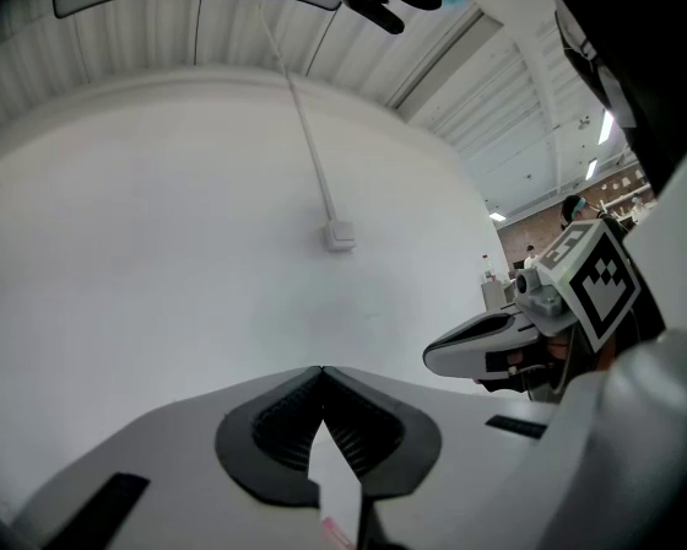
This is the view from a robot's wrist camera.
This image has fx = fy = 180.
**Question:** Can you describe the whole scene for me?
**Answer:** A gripper's jaws are at the bottom of the view, facing a large plain white wall under a ribbed white ceiling. On the right is another gripper-like device carrying a cube with black-and-white markers. Behind it, people can be seen in a bright room with ceiling lights.

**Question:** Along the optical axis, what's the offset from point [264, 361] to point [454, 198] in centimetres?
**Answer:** 84.0 centimetres

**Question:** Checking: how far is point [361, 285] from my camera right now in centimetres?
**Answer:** 60.1 centimetres

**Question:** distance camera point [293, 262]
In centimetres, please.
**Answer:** 51.0 centimetres

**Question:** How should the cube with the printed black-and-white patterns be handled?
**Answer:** Avoid covering, scratching or smudging its printed faces, so that the patterns stay readable.

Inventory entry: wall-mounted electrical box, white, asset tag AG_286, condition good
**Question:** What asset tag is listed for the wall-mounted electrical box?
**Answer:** AG_286

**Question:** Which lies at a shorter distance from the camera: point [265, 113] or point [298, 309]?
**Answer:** point [298, 309]

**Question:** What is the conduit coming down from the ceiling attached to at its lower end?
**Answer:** It runs down the white wall into a small white electrical box.

